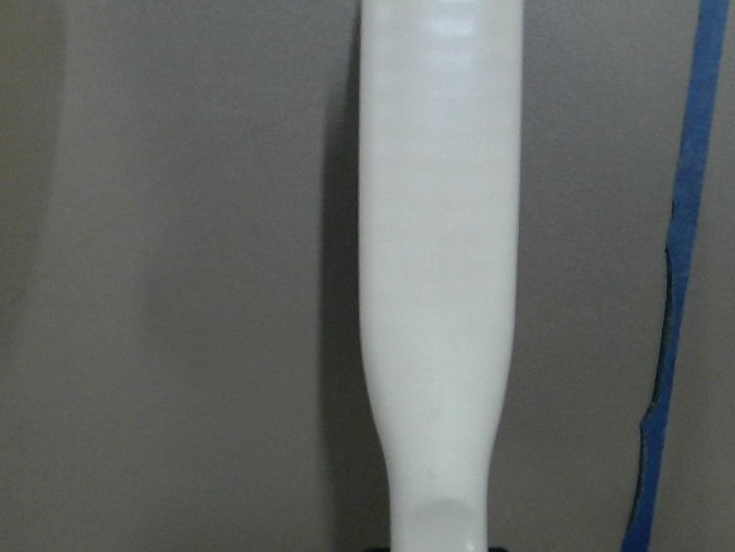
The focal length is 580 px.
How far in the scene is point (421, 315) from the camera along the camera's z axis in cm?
12.3

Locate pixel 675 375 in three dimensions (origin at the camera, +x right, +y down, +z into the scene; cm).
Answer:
(11.3, 3.7, 21.2)

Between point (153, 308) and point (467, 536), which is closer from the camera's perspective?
point (467, 536)

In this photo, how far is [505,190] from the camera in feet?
0.41

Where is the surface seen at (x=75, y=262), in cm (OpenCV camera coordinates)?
(-11.0, -0.5, 22.2)

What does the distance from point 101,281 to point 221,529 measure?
4.15 inches

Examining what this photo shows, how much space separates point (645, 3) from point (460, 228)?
5.58 inches

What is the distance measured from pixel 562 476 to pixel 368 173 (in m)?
0.15

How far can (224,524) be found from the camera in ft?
0.74

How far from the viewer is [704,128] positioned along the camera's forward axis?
204 mm

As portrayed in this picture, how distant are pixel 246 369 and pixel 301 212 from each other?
0.06 meters

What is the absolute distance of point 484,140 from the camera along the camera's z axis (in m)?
0.12

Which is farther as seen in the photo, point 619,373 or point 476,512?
point 619,373

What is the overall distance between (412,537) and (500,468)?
102 mm

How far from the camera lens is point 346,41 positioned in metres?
0.21

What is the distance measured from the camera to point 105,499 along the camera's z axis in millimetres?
229

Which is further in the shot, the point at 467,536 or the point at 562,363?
the point at 562,363

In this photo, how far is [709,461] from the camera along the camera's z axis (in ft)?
0.70

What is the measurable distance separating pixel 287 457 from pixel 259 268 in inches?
2.86

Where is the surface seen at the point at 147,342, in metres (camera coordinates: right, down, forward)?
(-0.083, 0.025, 0.223)

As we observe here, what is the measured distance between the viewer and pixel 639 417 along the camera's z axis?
21.4 centimetres
